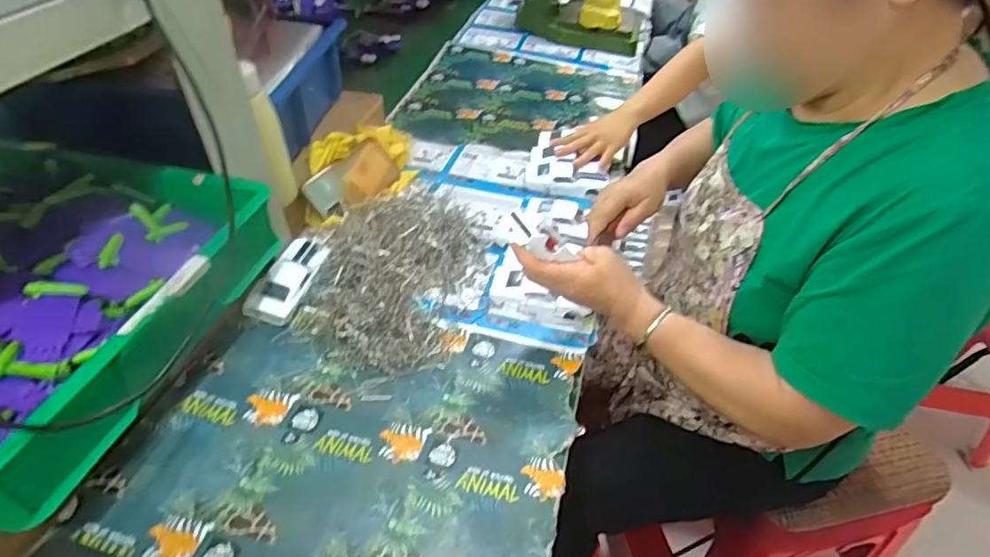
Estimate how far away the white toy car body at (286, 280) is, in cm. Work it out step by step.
Endpoints: (311, 236), (261, 321)
Physical size ≈ 12.2 cm
Apparent size = √((311 - 261)² + (321 - 236)²) = 99 px
Focal length ≈ 560 px
Depth = focal length × physical size / apparent size = 560 × 12.2 / 99 = 69.0 cm
